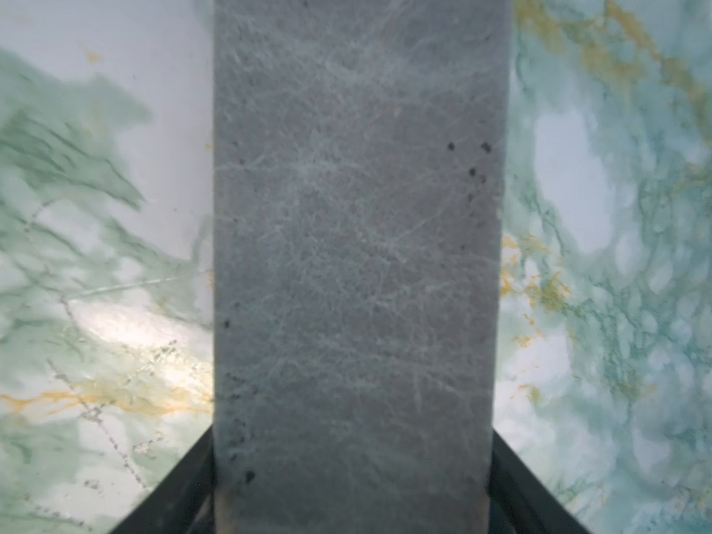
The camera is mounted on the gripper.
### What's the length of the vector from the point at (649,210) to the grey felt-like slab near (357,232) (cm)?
about 20.9 cm

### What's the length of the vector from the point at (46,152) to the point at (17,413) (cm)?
about 8.4 cm

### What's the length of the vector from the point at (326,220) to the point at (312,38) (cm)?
about 3.5 cm

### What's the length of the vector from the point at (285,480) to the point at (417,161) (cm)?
about 7.5 cm

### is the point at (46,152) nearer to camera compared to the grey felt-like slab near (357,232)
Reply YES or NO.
NO

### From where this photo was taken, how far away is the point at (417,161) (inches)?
about 2.5 in

